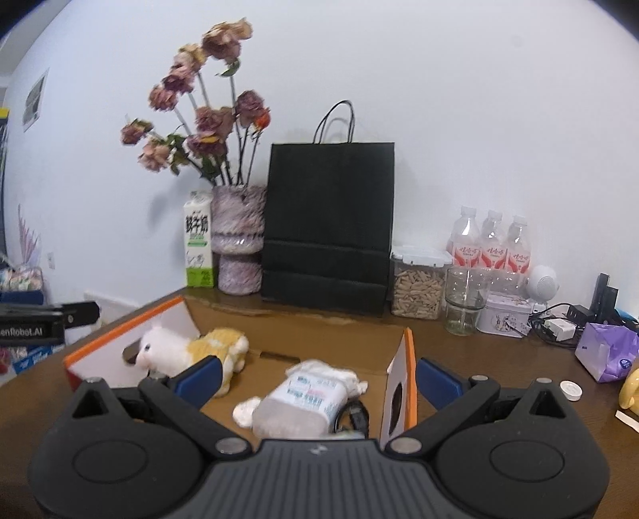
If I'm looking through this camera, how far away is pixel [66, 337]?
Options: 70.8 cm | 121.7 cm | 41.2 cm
121.7 cm
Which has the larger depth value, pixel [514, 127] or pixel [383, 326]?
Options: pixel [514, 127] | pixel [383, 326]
pixel [514, 127]
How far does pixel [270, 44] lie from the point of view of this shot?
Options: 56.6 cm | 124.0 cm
56.6 cm
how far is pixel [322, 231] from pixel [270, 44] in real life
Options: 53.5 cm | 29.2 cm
53.5 cm
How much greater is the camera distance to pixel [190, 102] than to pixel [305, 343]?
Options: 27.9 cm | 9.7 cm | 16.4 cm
27.9 cm
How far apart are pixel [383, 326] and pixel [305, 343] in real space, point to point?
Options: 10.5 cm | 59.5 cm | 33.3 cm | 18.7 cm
10.5 cm
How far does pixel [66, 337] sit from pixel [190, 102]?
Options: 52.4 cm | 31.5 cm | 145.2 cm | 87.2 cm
145.2 cm
